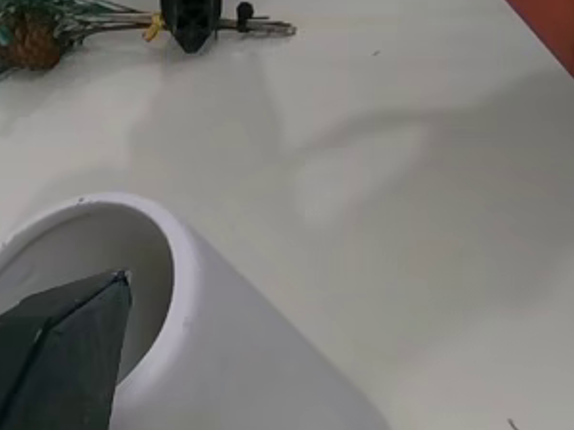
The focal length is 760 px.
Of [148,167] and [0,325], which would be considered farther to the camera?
[148,167]

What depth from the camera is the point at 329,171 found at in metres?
0.327

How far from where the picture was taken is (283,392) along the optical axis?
169 mm

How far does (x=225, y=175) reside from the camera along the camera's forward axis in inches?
13.61

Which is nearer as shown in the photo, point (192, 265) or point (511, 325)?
point (192, 265)

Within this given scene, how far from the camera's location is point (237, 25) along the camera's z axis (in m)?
0.393

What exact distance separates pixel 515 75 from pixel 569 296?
0.110 metres

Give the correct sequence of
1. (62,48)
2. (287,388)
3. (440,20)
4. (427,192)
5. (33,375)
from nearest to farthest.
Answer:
(33,375) < (287,388) < (427,192) < (440,20) < (62,48)

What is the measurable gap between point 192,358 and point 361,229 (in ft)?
0.561

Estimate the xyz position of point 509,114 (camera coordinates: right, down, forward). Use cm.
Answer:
(9.2, -4.2, 31.3)

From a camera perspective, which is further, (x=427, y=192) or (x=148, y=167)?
(x=148, y=167)

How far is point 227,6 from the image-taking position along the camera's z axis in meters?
0.421

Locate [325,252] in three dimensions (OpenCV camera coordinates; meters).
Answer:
(0.015, 0.015, 0.303)

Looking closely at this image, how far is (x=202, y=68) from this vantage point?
0.397 metres

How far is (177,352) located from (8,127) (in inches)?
12.73

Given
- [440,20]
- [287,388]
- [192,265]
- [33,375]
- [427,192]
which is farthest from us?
[440,20]

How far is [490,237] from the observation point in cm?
28.2

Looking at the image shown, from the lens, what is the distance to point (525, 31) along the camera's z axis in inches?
13.30

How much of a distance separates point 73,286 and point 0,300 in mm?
76

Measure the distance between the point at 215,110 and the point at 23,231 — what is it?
0.218 m

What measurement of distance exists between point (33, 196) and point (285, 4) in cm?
16.4

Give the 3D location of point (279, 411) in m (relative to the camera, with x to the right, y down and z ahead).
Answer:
(-0.002, 0.044, 0.168)

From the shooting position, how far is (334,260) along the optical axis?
29.9 centimetres
